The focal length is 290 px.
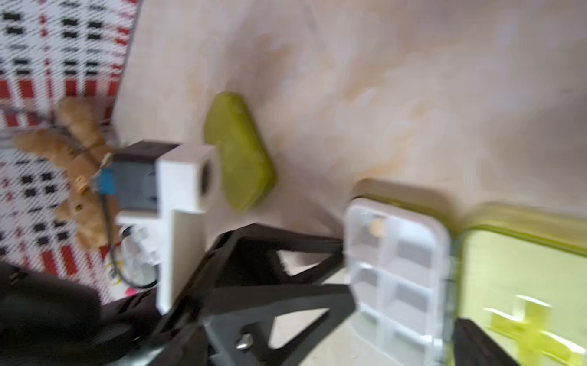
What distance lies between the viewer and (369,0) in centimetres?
16.3

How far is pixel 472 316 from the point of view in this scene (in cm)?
14.8

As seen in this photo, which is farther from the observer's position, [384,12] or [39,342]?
[39,342]

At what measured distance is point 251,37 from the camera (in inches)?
10.10

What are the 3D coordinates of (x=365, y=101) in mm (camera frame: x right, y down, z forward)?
(46, -47, 177)

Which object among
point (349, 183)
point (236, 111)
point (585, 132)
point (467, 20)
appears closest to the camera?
point (585, 132)

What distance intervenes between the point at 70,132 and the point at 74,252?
0.271m

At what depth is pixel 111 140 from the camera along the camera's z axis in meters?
0.753

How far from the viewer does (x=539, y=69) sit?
0.108 m

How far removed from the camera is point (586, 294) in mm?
108

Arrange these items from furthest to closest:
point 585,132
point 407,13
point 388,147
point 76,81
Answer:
point 76,81 → point 388,147 → point 407,13 → point 585,132

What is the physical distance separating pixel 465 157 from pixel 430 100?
0.033 metres

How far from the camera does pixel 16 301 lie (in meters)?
0.168

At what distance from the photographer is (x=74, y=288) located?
19.5 centimetres

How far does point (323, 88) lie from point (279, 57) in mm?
54

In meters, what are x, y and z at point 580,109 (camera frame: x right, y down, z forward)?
(0.111, -0.026, 0.101)

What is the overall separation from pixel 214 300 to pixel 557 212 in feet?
0.552

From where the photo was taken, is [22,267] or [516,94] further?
[22,267]

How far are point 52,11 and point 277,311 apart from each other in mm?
597

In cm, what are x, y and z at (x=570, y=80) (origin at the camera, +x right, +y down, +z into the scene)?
(10.8, -3.7, 10.1)

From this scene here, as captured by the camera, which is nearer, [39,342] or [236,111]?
[39,342]

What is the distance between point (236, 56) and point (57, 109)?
619mm

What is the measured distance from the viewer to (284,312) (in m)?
0.164
